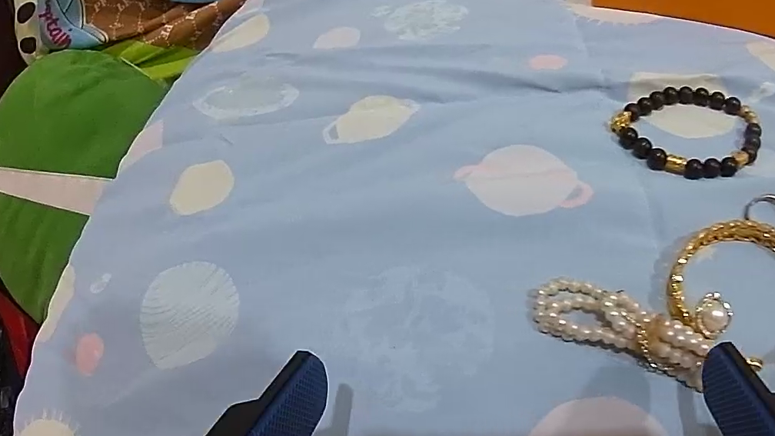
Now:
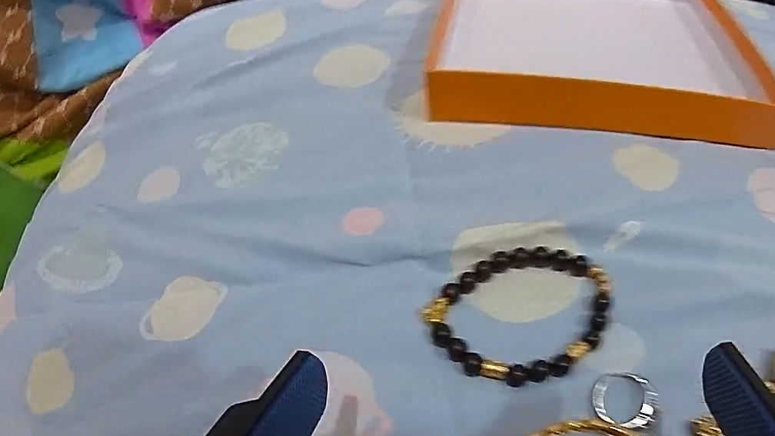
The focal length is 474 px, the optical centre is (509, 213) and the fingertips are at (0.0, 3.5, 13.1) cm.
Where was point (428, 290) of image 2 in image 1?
[611, 110]
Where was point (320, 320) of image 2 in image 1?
[516, 126]
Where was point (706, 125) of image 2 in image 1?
out of view
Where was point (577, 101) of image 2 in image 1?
out of view
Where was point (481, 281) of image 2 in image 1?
[655, 109]
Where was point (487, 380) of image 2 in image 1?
[668, 173]
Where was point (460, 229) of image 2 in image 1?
[634, 71]
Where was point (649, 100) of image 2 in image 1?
[774, 5]
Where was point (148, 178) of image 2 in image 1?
[324, 34]
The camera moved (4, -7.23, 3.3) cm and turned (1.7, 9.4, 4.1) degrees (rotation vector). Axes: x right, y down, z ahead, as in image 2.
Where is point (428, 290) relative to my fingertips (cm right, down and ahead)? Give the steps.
Same point in image 1: (611, 110)
Lens distortion: small
Corrected for the turn = (611, 110) rotated by (-1.7, -9.4, -4.1) degrees = (525, 122)
Parallax in y = 122 - 290 = -168 px
Pixels from centre = 122 - 213 = -91 px
Depth = (focal length × move down - pixels from centre × move ahead) / parallax = (474 × (-7.23) - (-91) × 3.3) / (-168) = (-3427.02 - (-300.3)) / (-168) = -3126.72 / (-168) = 18.6 cm
Right of the camera = (x - centre x) × depth / focal length = (428 - 509) × 18.6 / 474 = -3.2 cm
Down from the camera = (y - centre y) × depth / focal length = (290 - 213) × 18.6 / 474 = 3.0 cm
From the fingertips = (right, down, depth) - fingertips = (-3.2, 3.0, 18.6) - (0.0, 3.5, 13.1) = (-3.2, -0.5, 5.5) cm
If I closed now, would that point be between the fingertips? no
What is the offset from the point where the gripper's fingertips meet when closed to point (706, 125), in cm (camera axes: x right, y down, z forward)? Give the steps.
Same point in image 1: out of view, so can't triangulate
Depth by eye ≈ 24.1 cm
Right of the camera ≈ 10.8 cm
Down from the camera ≈ -4.8 cm
From the fingertips = (right, down, depth) - fingertips = (10.8, -4.8, 24.1) - (0.0, 3.5, 13.1) = (10.8, -8.3, 11.0) cm
If I closed now, would that point be between the fingertips? no
